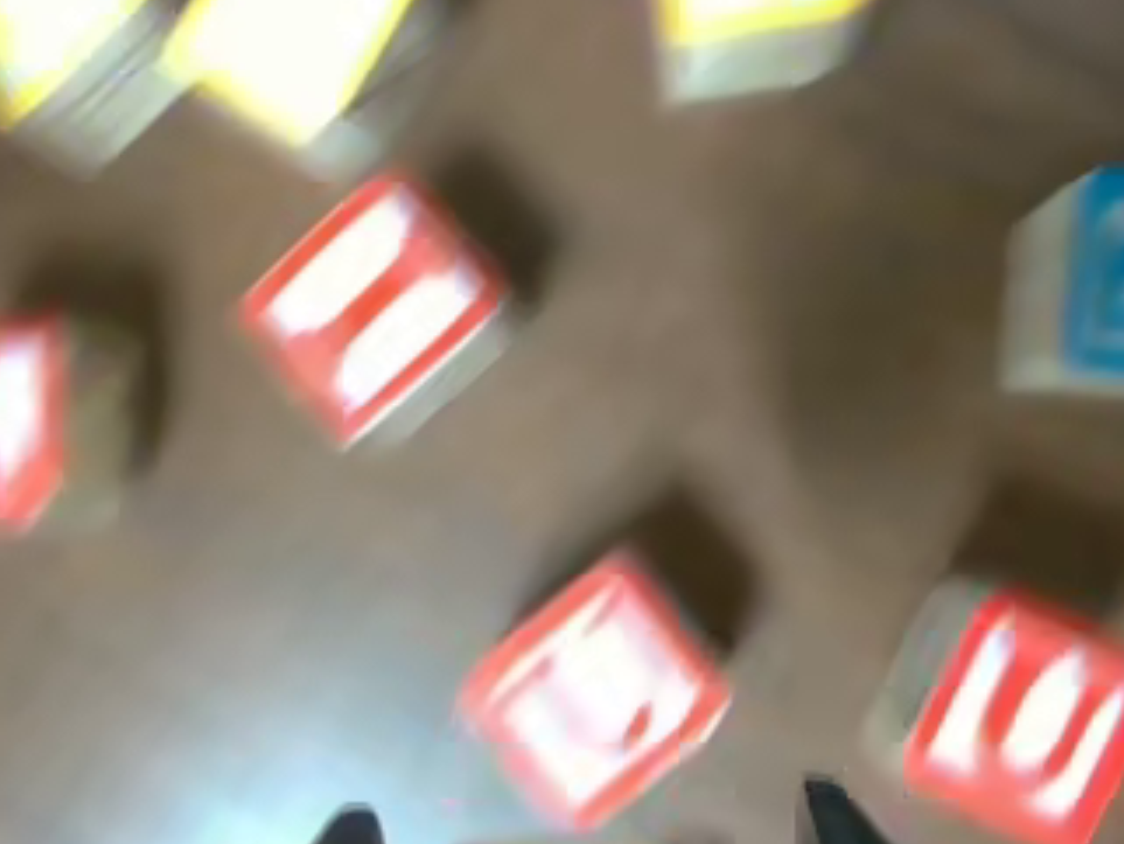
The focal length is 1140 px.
Determine whether the red-lettered wooden cube near x=593, y=702 is wider than 2 inches. No
How far does the red-lettered wooden cube near x=593, y=702 lie from the point of view of this shot? Measure in inches. In camera coordinates, the red-lettered wooden cube near x=593, y=702 has a depth of 6.9 inches.
